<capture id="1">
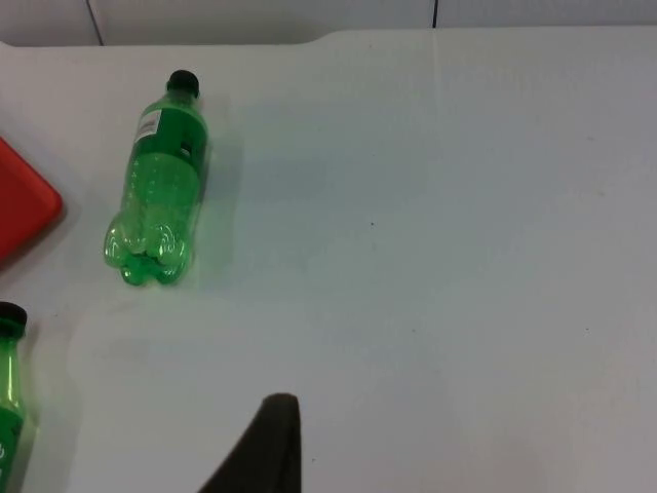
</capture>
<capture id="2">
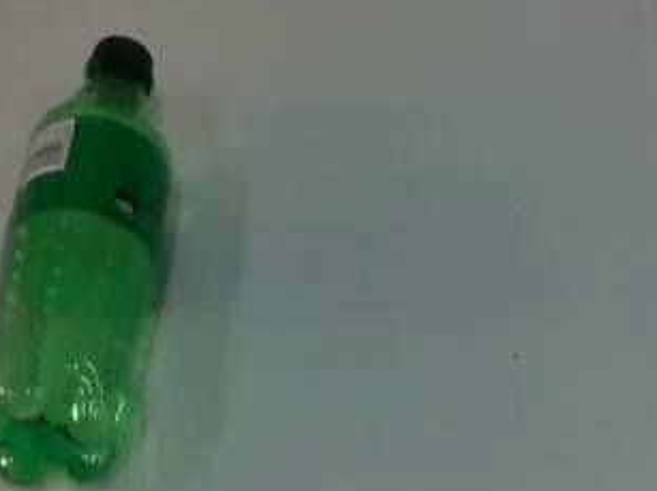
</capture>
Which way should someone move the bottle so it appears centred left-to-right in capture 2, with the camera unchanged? Right
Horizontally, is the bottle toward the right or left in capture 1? Left
